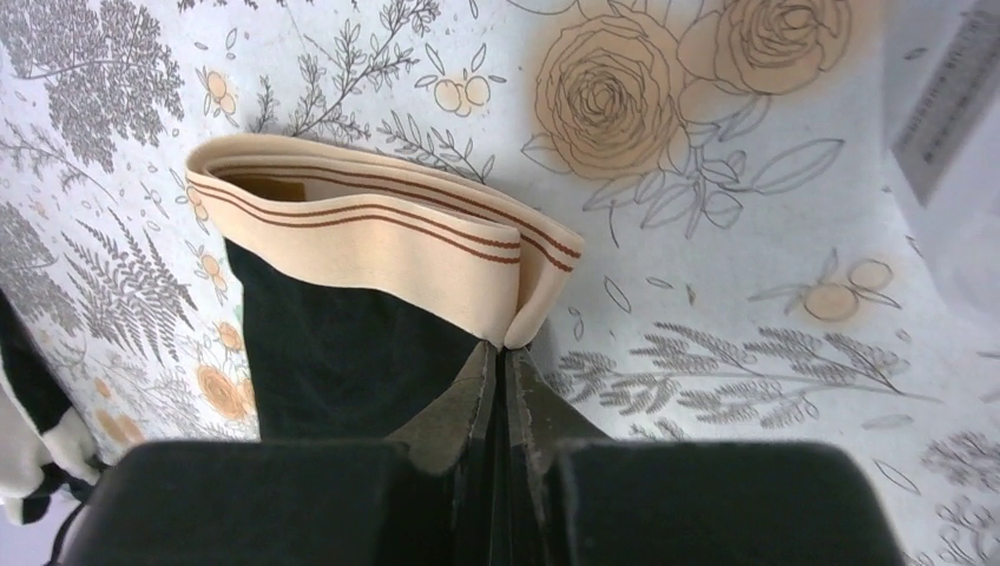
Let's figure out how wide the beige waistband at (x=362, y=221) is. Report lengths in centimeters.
4.5
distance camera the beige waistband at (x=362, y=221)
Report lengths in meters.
0.158
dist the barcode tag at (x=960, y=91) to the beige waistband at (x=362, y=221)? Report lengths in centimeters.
14.1
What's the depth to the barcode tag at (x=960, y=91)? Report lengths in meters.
0.081
